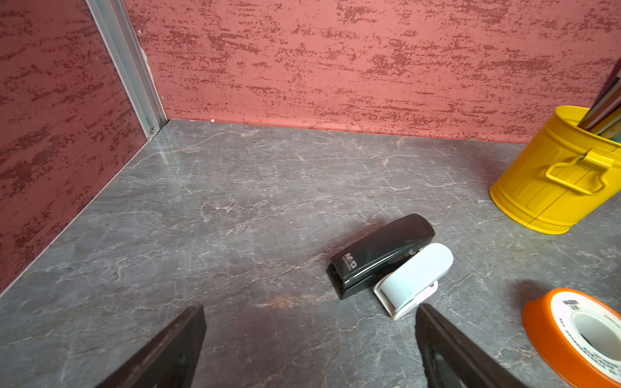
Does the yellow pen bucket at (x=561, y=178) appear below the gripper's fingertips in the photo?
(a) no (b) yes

a

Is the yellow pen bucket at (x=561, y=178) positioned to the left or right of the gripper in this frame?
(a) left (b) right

b

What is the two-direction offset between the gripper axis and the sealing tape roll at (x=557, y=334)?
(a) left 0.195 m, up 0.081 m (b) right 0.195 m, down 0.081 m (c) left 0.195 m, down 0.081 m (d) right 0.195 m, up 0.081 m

b

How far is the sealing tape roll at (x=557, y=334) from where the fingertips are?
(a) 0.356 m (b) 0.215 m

b

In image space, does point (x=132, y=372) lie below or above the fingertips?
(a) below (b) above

a

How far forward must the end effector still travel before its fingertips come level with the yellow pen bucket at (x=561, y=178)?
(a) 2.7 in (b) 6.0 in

b

